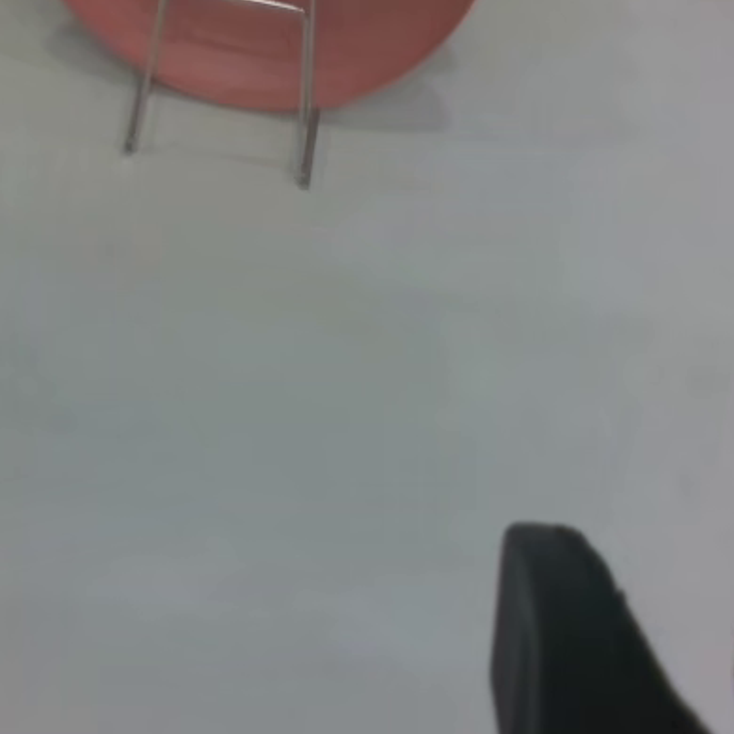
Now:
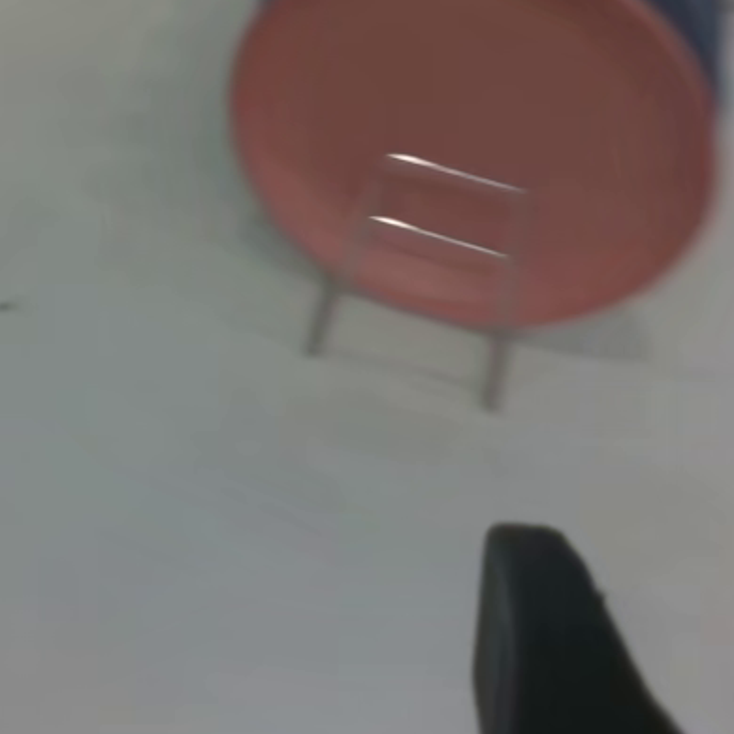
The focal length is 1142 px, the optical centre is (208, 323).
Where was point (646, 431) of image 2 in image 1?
[450, 194]
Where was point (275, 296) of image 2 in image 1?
[86, 100]
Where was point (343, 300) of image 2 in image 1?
[155, 98]
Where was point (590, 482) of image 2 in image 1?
[401, 243]
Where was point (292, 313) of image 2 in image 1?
[105, 114]
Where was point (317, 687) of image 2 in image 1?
[158, 451]
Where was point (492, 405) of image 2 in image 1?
[306, 186]
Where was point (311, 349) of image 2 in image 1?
[126, 146]
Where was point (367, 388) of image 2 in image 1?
[185, 178]
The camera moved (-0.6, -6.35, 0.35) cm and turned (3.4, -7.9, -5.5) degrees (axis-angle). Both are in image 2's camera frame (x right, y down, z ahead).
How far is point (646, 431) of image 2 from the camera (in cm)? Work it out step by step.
Match in image 1: (450, 194)
Lens distortion: small
With the camera's turn undone = (450, 194) rotated by (-3.4, 7.9, 5.5) degrees = (627, 291)
Parallax in y = 291 - 431 = -140 px
Pixels from centre = 291 - 323 = -32 px
Depth = (focal length * move down - pixels from centre * move ahead) / parallax = (1142 * (-6.35) - (-32) * 0.35) / (-140) = (-7251.7 - (-11.2)) / (-140) = -7240.5 / (-140) = 51.7 cm
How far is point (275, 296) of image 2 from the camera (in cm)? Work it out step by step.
Match in image 1: (86, 100)
Lens distortion: small
With the camera's turn undone = (86, 100) rotated by (-3.4, 7.9, 5.5) degrees = (263, 167)
Parallax in y = 167 - 296 = -129 px
Pixels from centre = 167 - 323 = -156 px
Depth = (focal length * move down - pixels from centre * move ahead) / parallax = (1142 * (-6.35) - (-156) * 0.35) / (-129) = (-7251.7 - (-54.6)) / (-129) = -7197.1 / (-129) = 55.8 cm
